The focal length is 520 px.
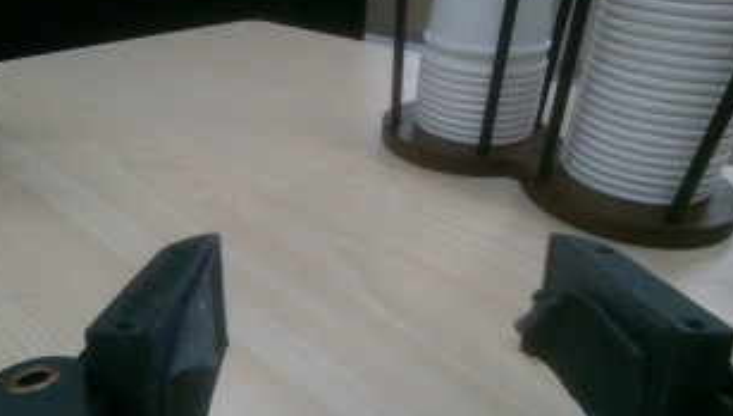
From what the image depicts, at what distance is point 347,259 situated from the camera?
0.23 meters

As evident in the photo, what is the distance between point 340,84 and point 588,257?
0.38 meters

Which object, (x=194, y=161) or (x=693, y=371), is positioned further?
(x=194, y=161)

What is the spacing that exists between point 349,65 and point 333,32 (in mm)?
1073

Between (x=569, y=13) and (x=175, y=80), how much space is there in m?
0.31

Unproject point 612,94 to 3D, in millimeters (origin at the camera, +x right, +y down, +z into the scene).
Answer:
(114, -53, 251)

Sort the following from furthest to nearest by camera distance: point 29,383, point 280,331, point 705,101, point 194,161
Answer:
point 194,161 > point 705,101 > point 280,331 > point 29,383

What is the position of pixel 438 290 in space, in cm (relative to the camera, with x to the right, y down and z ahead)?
(2.9, 3.4, 21.1)

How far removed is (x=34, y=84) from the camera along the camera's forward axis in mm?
424

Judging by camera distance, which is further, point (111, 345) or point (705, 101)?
point (705, 101)

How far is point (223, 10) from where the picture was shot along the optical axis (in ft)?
4.50

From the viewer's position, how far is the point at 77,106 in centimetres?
38.3

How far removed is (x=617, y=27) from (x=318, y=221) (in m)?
0.16

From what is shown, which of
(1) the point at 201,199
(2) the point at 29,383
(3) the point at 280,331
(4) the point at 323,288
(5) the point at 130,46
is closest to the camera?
(2) the point at 29,383

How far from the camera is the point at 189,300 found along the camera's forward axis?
0.08 meters

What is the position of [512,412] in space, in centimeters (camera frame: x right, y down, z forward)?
(4.5, 6.4, 16.2)

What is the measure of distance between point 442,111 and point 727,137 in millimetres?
138

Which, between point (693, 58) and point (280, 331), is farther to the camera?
point (693, 58)

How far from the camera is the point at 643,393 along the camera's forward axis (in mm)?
71

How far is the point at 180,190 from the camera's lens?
278mm

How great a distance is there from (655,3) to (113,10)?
3.987 feet

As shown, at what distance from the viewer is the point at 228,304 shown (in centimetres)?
19.8

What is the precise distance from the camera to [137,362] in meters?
0.06
